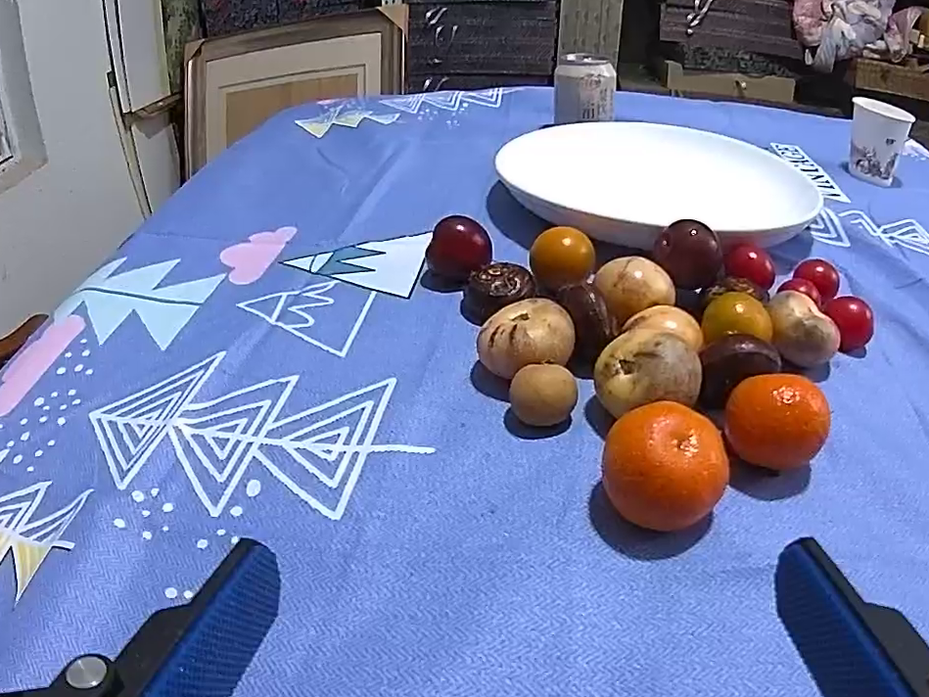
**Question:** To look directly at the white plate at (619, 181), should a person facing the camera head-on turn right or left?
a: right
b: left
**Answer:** b: left

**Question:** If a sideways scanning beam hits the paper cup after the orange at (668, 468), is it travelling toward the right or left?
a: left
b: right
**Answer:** b: right

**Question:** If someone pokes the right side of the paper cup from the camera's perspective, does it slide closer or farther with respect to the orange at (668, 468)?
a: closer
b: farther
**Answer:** a: closer

